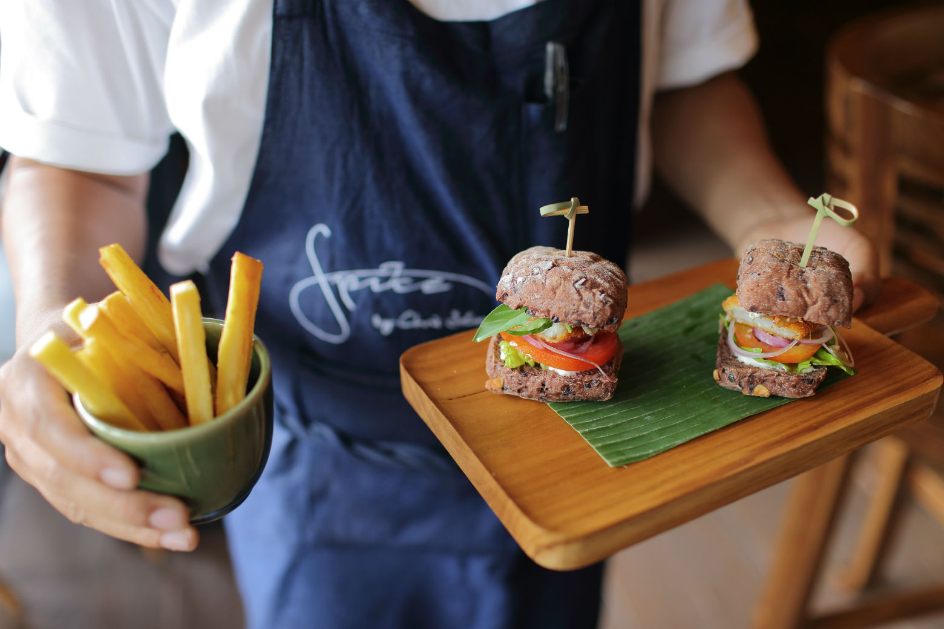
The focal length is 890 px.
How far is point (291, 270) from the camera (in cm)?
55.0
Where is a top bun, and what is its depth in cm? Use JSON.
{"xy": [564, 286], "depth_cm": 44.9}
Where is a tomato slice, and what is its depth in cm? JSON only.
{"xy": [568, 363], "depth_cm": 46.8}
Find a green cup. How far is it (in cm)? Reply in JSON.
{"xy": [204, 446], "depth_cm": 38.0}
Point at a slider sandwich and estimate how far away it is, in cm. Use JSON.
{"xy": [556, 327], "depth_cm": 46.9}
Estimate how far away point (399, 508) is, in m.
0.606
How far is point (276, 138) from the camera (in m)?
0.517
